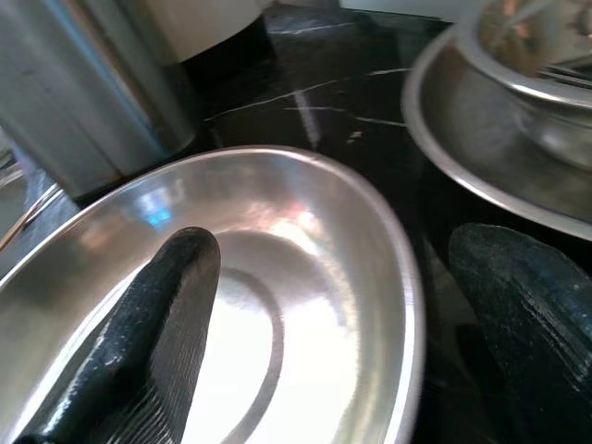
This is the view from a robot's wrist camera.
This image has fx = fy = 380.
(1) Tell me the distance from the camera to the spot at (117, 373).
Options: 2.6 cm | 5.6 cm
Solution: 5.6 cm
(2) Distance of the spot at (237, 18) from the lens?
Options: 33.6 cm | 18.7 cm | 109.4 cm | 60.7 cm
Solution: 33.6 cm
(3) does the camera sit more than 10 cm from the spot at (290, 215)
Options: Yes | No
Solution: Yes
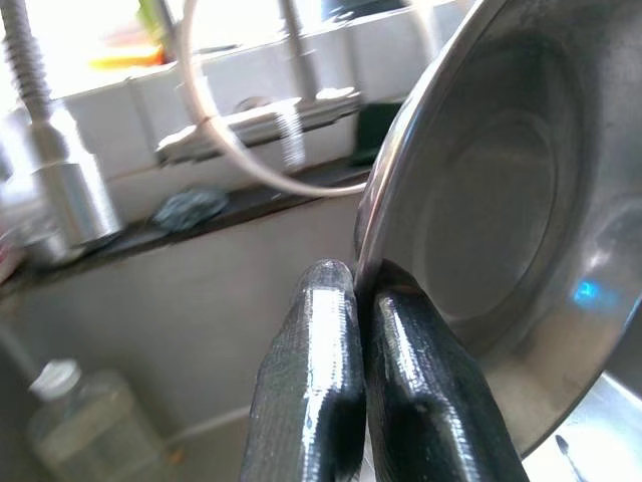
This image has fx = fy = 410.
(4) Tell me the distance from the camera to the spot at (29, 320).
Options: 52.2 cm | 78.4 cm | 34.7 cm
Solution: 34.7 cm
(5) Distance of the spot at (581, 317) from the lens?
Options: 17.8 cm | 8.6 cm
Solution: 17.8 cm
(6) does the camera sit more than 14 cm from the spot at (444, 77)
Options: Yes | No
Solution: No
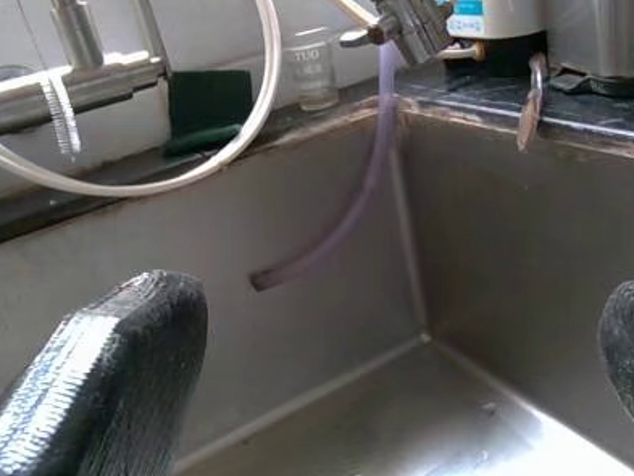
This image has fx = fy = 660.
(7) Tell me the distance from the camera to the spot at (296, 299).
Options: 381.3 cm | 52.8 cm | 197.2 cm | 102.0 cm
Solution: 52.8 cm
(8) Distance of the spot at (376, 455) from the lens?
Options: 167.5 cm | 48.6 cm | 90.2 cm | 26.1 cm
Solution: 48.6 cm
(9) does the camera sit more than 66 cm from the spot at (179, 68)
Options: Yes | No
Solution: No
